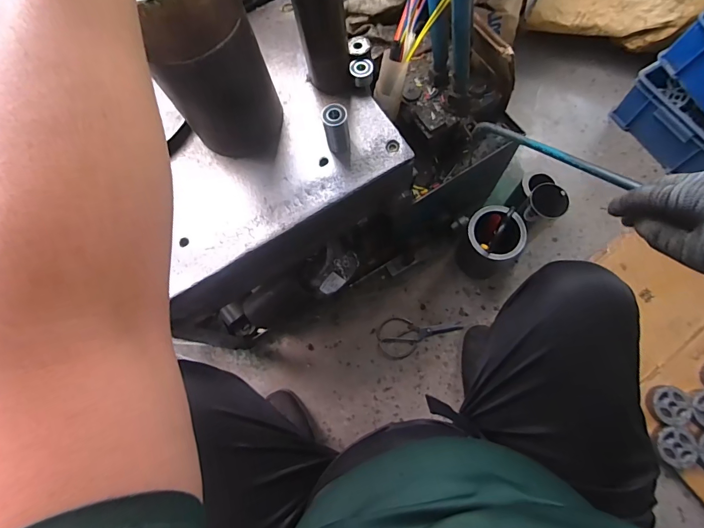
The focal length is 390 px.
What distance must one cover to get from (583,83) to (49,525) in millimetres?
1390

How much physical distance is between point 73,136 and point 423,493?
0.374 meters

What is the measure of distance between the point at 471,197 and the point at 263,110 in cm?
60.0

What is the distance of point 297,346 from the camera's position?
95.0 cm

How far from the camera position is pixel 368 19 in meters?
0.708

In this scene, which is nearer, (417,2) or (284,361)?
(417,2)

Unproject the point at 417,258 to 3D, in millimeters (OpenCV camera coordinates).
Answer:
(166, -14, 965)

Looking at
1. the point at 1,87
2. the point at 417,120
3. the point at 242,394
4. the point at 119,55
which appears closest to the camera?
the point at 1,87

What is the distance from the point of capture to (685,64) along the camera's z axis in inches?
33.89

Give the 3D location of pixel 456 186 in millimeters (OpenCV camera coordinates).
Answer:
(247, -184, 906)

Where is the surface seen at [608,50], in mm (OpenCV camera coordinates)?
(751, -626, 1091)

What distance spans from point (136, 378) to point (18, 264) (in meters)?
0.072

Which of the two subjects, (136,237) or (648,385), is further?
(648,385)

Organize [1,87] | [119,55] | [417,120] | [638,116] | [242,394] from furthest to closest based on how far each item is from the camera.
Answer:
[638,116] → [417,120] → [242,394] → [119,55] → [1,87]

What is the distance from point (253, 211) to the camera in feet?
1.827

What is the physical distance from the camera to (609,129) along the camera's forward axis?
1048mm

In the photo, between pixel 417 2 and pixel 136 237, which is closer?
pixel 136 237

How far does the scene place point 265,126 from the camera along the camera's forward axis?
559 mm

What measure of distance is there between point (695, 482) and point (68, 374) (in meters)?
1.120

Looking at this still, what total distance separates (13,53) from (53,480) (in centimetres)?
19.9

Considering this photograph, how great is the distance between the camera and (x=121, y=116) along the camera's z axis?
0.217 meters

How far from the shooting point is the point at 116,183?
8.18 inches

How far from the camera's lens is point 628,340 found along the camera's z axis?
0.461 meters
